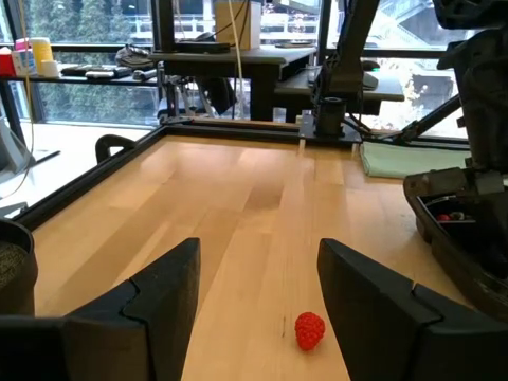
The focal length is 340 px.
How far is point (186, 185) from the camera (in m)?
0.57
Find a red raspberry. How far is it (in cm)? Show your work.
Location: (310, 327)
Edges: (310, 312), (310, 349)
Size in the image = 349 - 312 = 37 px
Actual size: about 2.9 cm
Depth = focal length * actual size / size in the image = 340 * 2.9 / 37 = 26.6 cm
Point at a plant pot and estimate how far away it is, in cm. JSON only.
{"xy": [10, 301], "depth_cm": 22.0}
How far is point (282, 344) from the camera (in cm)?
28.7
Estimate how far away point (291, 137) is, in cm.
78.7
